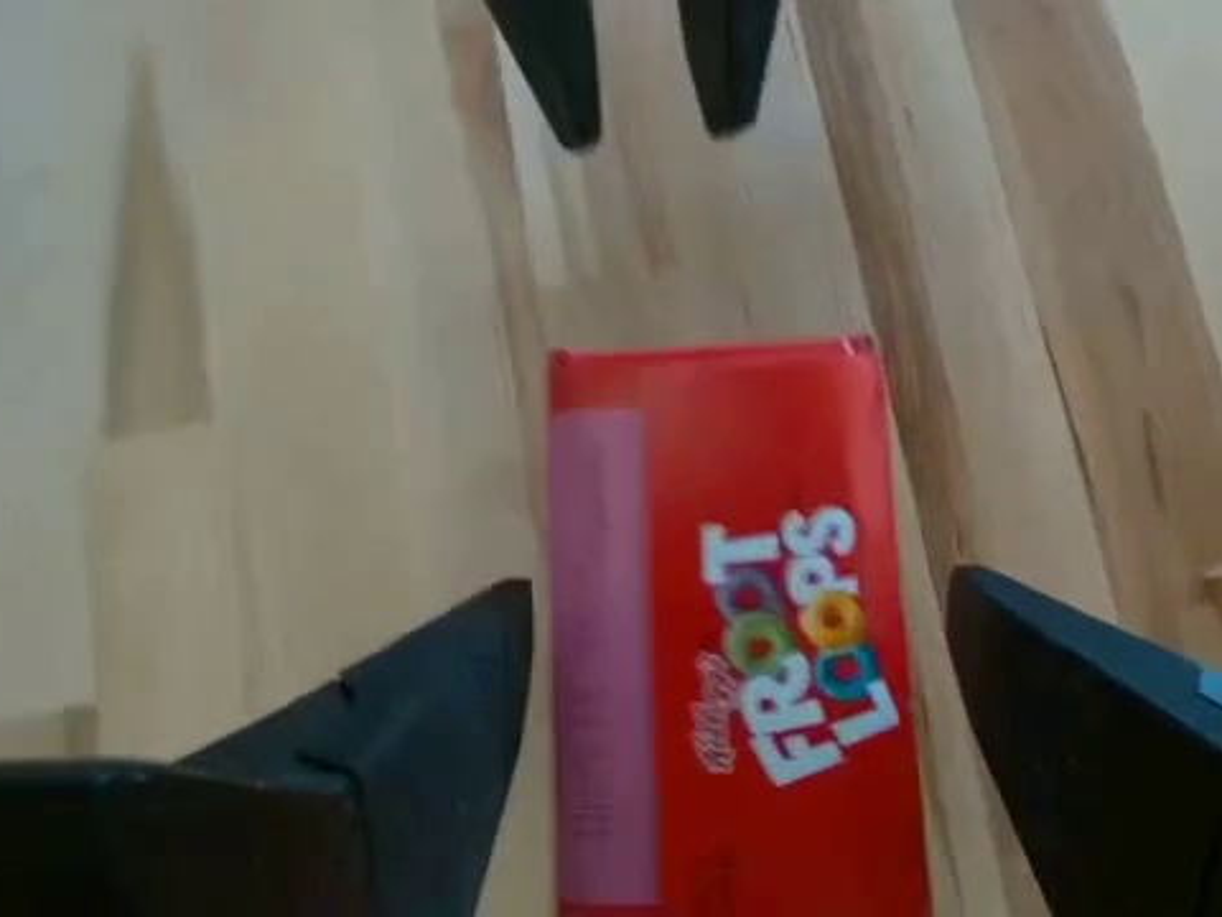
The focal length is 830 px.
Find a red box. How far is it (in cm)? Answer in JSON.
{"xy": [731, 645], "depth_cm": 10.0}
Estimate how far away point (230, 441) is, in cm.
22.4
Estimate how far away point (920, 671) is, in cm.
20.9
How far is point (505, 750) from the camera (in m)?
0.091
